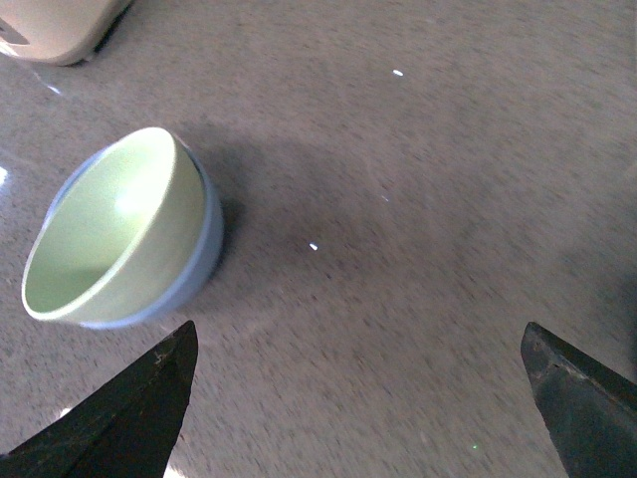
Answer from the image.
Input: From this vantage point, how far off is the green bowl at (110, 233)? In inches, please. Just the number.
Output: 11.9
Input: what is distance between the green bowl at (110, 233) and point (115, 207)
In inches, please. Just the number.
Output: 0.8
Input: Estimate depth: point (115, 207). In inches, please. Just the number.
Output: 11.9
